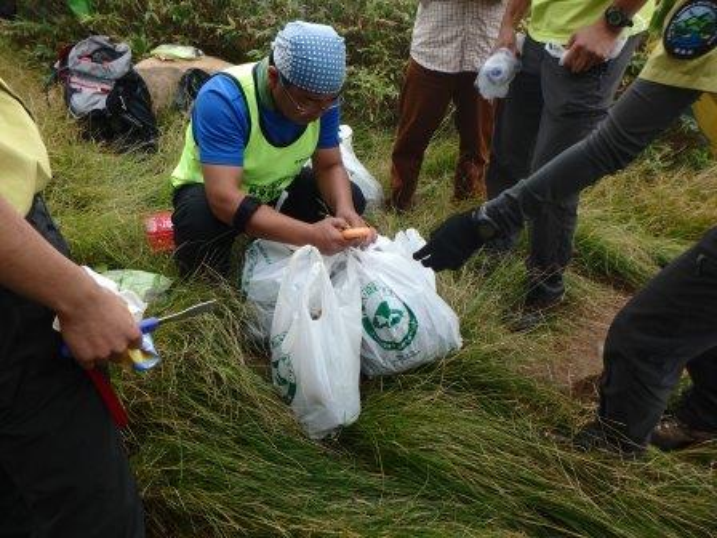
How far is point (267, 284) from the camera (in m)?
2.17
